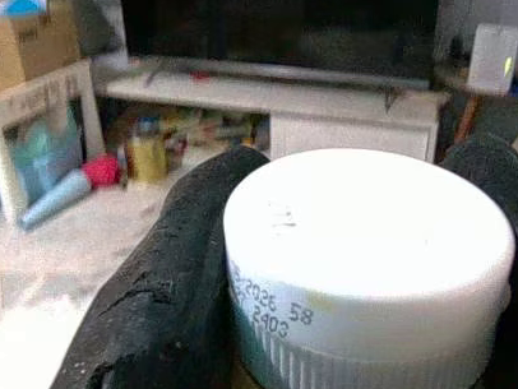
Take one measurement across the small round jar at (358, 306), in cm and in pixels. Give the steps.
Real size ≈ 3.2 cm
Endpoints: (233, 306), (504, 308)
Size in pixels = √((504 - 233)² + (308 - 306)²) = 271 px
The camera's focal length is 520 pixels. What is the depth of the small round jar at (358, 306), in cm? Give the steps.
Depth = focal length × real size / size in pixels = 520 × 3.2 / 271 = 6.1 cm
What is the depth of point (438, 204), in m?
0.067
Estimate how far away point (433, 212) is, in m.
0.066
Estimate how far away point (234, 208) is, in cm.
6.7
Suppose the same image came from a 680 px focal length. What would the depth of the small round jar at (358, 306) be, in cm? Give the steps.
Depth = focal length × real size / size in pixels = 680 × 3.2 / 271 = 8.0 cm
